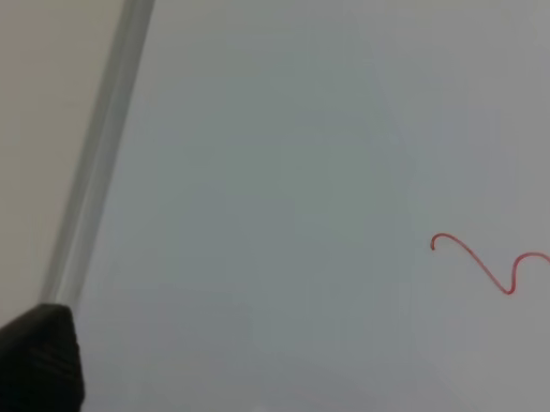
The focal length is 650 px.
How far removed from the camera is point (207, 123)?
0.435 m

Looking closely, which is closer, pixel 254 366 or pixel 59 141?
pixel 254 366

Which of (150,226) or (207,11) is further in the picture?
(207,11)

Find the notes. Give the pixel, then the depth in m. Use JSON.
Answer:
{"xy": [515, 268], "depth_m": 0.382}

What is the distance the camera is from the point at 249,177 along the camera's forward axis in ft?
1.353

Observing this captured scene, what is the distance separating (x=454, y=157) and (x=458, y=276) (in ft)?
0.294

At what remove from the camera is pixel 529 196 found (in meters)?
0.413

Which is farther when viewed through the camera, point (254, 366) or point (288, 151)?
point (288, 151)

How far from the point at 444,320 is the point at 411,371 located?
0.038 metres

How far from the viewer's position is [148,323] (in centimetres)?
35.1

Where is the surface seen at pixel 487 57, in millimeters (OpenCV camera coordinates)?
(157, -110, 477)

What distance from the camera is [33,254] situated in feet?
1.233

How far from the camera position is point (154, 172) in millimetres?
412

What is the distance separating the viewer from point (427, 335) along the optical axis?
35.3 cm

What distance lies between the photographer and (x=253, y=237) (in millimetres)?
387

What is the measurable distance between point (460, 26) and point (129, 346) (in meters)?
0.336

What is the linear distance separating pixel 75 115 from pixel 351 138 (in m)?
0.184

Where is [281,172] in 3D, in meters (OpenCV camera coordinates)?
(0.004, -0.021, 0.415)
